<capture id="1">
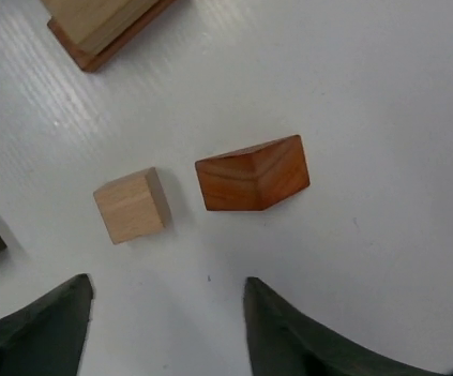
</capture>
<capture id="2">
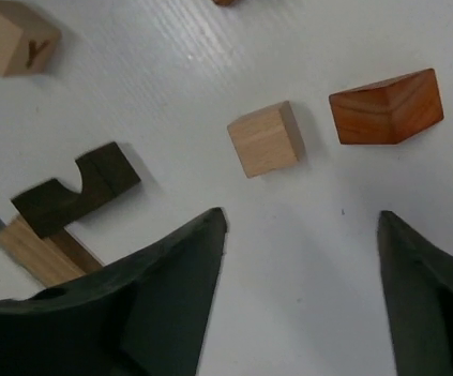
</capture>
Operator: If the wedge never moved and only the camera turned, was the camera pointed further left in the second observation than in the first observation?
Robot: yes
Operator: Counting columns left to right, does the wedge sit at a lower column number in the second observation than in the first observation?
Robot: no
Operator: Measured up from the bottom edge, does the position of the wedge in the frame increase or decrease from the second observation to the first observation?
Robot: decrease
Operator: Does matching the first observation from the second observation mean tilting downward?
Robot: no
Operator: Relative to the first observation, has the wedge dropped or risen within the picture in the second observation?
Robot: risen
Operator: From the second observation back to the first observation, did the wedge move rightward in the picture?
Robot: no
